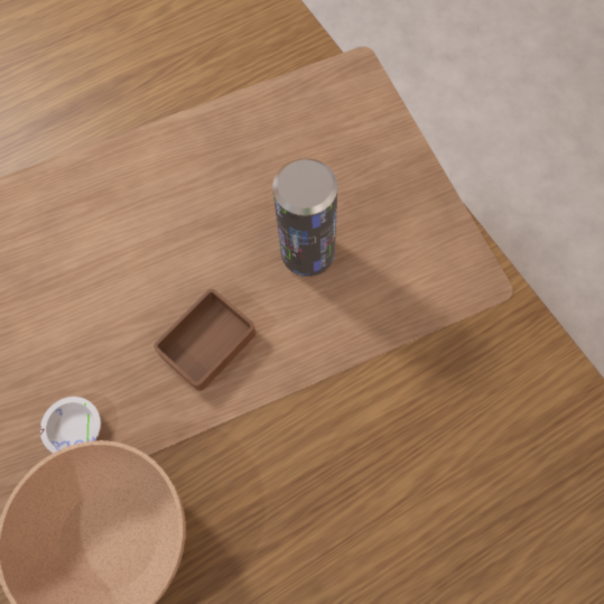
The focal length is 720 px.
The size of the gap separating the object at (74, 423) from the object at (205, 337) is 7.1 centimetres.
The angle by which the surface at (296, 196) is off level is 0°.
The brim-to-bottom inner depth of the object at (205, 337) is 1.7 centimetres.
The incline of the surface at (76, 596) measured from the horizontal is 39°.
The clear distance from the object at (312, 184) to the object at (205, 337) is 6.5 centimetres.
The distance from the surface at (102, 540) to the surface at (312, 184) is 34.4 centimetres.
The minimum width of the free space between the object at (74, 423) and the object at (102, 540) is 1.6 centimetres.
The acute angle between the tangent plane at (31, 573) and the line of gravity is 33°.
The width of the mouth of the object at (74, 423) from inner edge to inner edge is 4.2 centimetres.
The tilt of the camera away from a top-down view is 21°.
